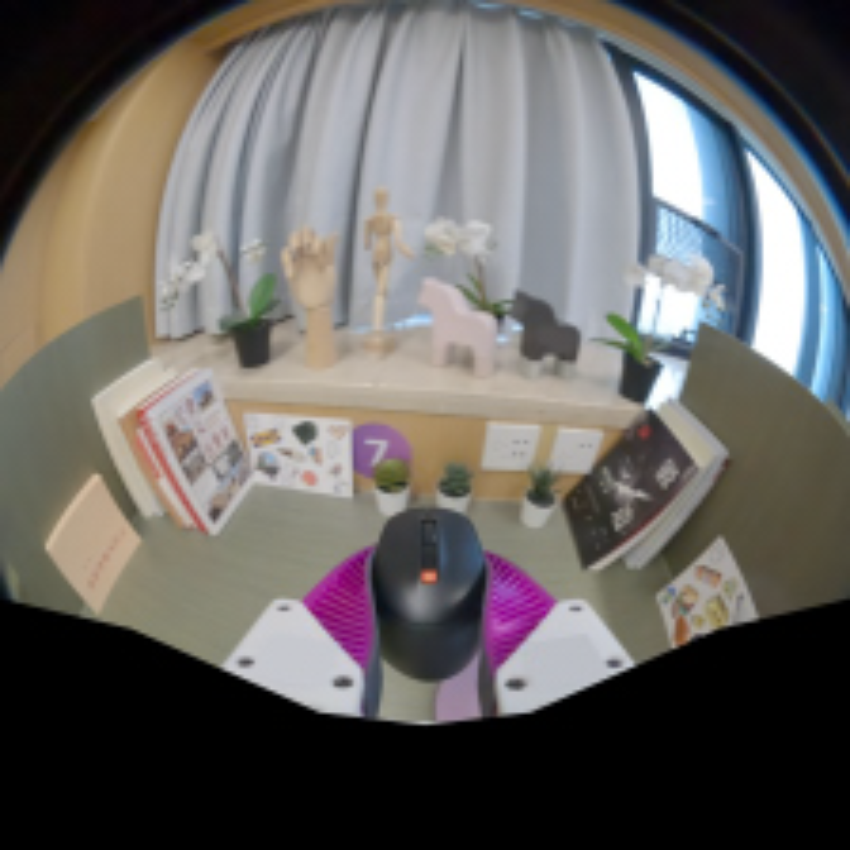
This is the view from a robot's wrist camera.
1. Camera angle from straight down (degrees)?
60
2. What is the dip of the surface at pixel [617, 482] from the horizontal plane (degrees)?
63
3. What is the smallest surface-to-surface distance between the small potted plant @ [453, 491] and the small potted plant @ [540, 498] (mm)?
90
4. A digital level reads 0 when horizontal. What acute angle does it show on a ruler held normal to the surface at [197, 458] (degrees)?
12
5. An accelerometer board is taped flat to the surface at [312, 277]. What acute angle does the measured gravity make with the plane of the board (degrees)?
7
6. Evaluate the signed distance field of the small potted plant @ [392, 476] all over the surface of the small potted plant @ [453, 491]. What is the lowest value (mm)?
48
